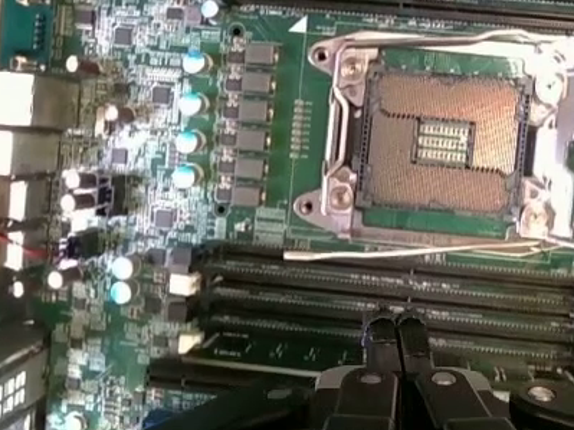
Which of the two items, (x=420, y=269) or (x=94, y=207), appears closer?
(x=420, y=269)

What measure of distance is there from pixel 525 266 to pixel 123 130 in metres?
0.158

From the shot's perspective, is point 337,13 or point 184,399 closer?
point 337,13

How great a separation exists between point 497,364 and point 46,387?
173 millimetres

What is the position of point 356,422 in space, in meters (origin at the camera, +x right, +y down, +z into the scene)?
(0.011, 0.033, 0.092)

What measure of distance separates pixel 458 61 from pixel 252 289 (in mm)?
112

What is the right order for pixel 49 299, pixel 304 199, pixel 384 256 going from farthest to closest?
pixel 49 299
pixel 304 199
pixel 384 256

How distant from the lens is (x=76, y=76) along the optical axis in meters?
0.220

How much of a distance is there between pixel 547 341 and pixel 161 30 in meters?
0.182

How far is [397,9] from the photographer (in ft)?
0.635

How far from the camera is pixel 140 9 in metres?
0.215

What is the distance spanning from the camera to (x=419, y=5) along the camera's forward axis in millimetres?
192

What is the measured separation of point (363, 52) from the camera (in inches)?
7.89

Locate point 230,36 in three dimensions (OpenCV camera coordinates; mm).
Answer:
(-21, -66, 209)

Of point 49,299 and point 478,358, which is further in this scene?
point 49,299

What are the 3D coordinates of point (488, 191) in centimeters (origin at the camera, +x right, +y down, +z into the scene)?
(7.2, -0.8, 19.7)

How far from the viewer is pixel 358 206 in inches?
8.06

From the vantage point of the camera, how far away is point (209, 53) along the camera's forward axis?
8.33 inches

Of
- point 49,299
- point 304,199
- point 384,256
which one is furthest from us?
point 49,299

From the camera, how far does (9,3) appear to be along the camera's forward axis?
0.212m

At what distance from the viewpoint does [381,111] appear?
200 mm

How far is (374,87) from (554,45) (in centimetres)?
6.6

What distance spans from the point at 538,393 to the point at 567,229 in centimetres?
9.4
